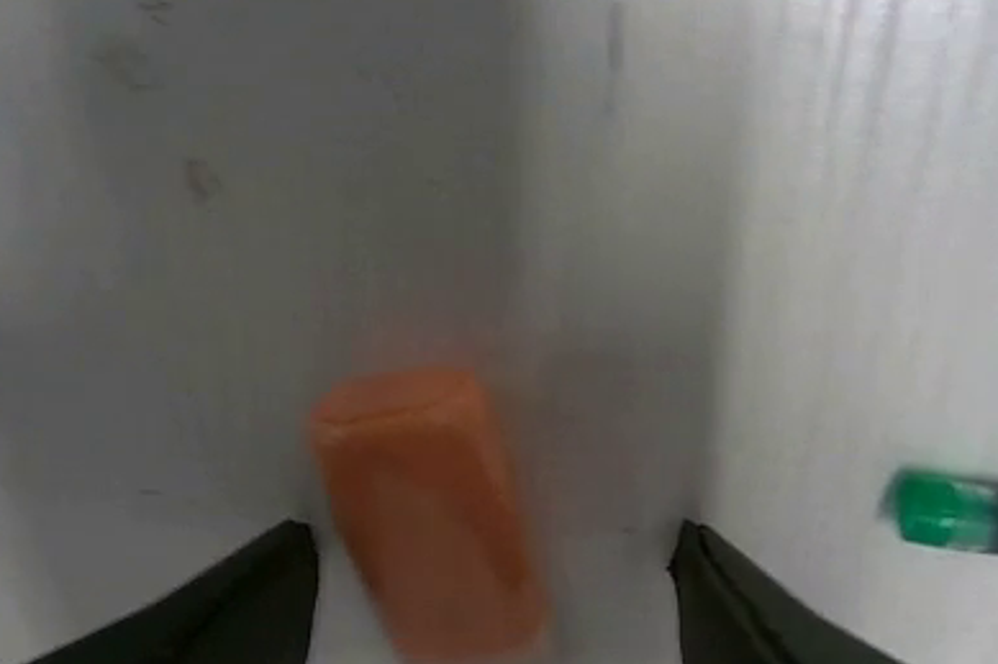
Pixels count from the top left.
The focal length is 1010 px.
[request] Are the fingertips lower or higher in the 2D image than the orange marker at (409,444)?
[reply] The fingertips are lower in the 2D image.
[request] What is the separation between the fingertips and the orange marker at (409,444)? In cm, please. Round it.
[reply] It's 3 cm.
